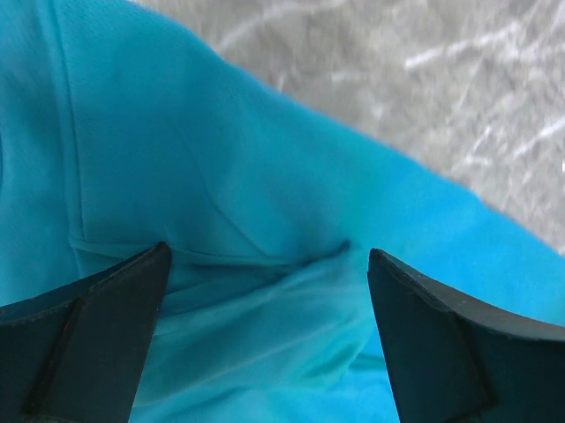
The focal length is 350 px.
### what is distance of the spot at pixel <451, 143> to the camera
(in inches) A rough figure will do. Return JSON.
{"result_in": 8}

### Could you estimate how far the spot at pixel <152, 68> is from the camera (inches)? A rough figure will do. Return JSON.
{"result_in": 5}

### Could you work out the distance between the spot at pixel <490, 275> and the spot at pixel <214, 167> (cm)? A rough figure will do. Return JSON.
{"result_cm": 25}

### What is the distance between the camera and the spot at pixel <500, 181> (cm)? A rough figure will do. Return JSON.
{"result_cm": 25}

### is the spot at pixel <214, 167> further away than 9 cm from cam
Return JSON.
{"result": true}

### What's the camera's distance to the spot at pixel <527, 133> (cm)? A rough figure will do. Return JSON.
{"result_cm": 24}

